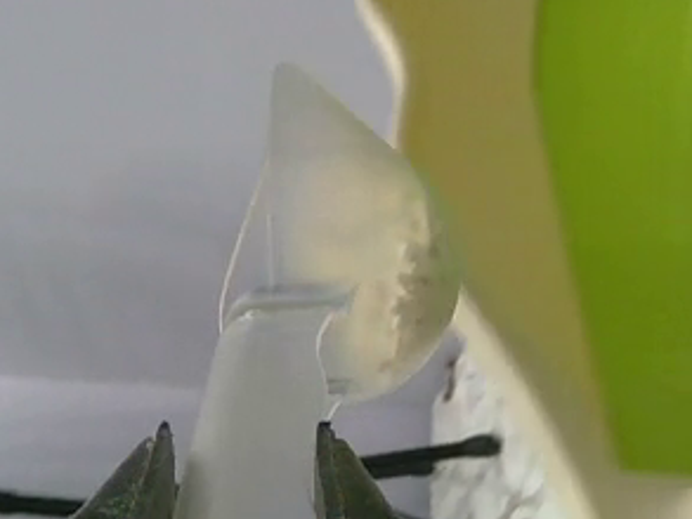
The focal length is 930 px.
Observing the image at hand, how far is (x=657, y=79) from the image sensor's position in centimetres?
39.4

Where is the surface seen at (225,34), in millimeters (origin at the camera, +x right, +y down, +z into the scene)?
(-72, -133, 561)

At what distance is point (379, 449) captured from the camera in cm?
96.0

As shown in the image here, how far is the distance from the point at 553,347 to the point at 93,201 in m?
0.499

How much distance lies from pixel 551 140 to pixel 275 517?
0.272m

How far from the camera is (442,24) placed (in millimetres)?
381

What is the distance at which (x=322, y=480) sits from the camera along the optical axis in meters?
0.126

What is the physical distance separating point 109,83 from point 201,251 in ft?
0.675

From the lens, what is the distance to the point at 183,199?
0.709 m

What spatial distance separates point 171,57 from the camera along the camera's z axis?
1.901ft

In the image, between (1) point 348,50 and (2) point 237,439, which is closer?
(2) point 237,439

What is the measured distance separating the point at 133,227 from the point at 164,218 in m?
0.030

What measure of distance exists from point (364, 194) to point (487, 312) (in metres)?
0.112

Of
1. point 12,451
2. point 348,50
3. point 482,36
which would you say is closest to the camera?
point 482,36

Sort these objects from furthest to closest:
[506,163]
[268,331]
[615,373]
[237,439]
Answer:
[506,163]
[615,373]
[268,331]
[237,439]

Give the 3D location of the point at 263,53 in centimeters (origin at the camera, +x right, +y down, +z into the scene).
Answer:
(-5.1, -12.4, 57.4)

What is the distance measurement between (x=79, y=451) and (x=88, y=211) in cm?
32.9

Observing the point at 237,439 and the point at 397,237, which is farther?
the point at 397,237

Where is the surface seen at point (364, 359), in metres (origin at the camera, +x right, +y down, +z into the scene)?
(0.003, 0.019, 0.177)

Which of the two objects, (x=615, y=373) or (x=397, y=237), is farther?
(x=615, y=373)

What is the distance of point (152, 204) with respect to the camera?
71.3 cm

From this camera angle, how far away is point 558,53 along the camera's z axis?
402 millimetres

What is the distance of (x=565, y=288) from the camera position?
316 mm
